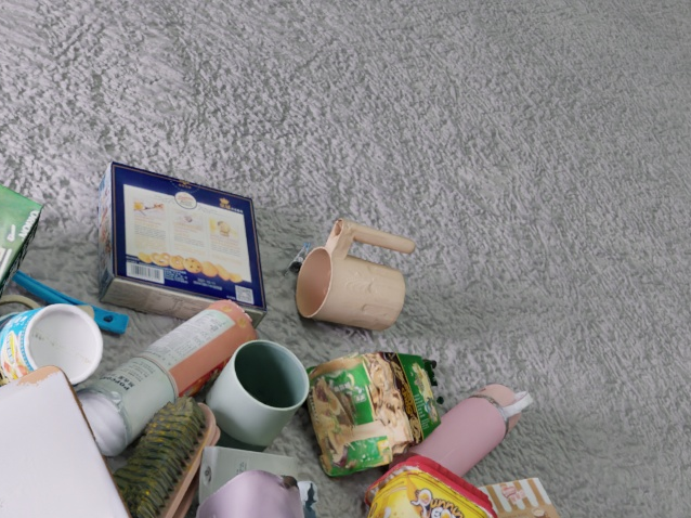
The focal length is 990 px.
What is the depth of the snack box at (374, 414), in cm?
105.3
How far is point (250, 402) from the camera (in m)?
0.952
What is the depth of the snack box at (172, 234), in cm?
111.9
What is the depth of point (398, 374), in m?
1.131
